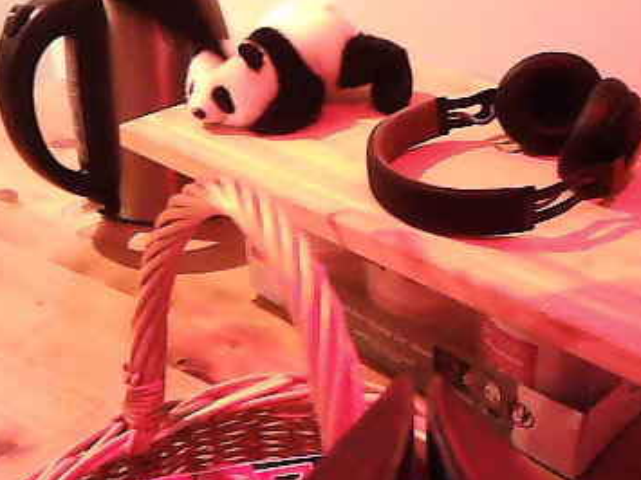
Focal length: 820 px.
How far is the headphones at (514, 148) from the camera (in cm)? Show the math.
Physical size ~ 18.5 cm
Edges: (381, 204), (640, 97)
Size in the image = sqrt((640 - 381)**2 + (204 - 97)**2) = 280 px
Depth = focal length * physical size / size in the image = 820 * 18.5 / 280 = 54.2 cm
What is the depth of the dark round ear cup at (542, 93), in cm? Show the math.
Physical size ~ 7.2 cm
Edges: (516, 141), (567, 52)
Size in the image = sqrt((567 - 516)**2 + (141 - 52)**2) = 103 px
Depth = focal length * physical size / size in the image = 820 * 7.2 / 103 = 57.3 cm
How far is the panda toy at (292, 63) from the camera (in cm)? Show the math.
Physical size ~ 17.3 cm
Edges: (186, 85), (397, 43)
Size in the image = sqrt((397 - 186)**2 + (85 - 43)**2) = 215 px
Depth = focal length * physical size / size in the image = 820 * 17.3 / 215 = 66.0 cm
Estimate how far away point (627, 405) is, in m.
0.54
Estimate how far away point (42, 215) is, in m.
0.81
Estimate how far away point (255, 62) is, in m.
0.63
